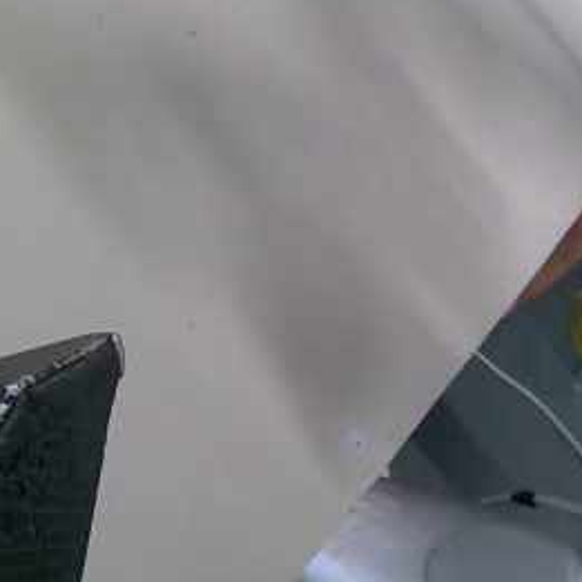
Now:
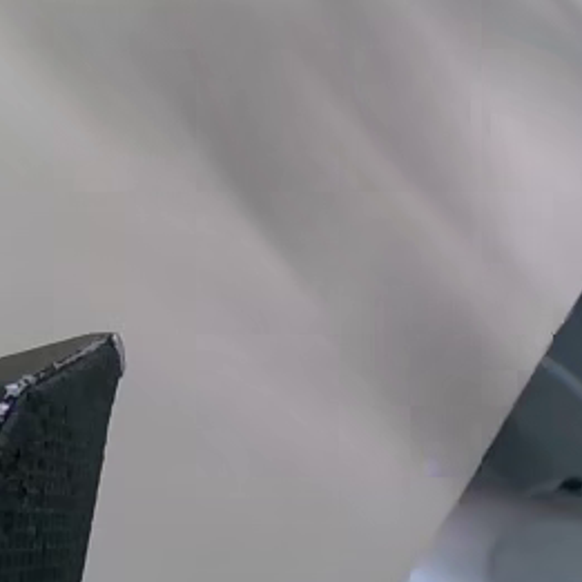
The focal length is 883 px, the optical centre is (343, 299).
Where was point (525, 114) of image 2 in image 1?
[478, 108]
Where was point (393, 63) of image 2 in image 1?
[344, 43]
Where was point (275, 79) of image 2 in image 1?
[216, 45]
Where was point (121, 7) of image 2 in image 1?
out of view
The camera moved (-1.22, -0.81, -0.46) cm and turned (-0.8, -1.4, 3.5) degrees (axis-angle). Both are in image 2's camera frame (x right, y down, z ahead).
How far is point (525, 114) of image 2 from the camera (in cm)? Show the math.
Same point in image 1: (478, 108)
Lens distortion: small
Without the rotation = (478, 108) rotated by (0.8, 1.4, -3.5) degrees = (488, 86)
Shift in x = 488 − 525 = -37 px
Pixels from centre = 488 − 343 = 145 px
Depth = (focal length × move right − pixels from centre × move ahead) ÷ shift = (883 × (-1.22) − 145 × (-0.46)) ÷ (-37) = (-1077.26 − (-66.7)) ÷ (-37) = -1010.56 ÷ (-37) = 27.3 cm
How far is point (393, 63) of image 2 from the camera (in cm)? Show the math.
Same point in image 1: (344, 43)
Lens distortion: small
Without the rotation = (344, 43) rotated by (0.8, 1.4, -3.5) degrees = (350, 29)
Shift in x = 350 − 393 = -43 px
Pixels from centre = 350 − 343 = 7 px
Depth = (focal length × move right − pixels from centre × move ahead) ÷ shift = (883 × (-1.22) − 7 × (-0.46)) ÷ (-43) = (-1077.26 − (-3.22)) ÷ (-43) = -1074.04 ÷ (-43) = 25.0 cm
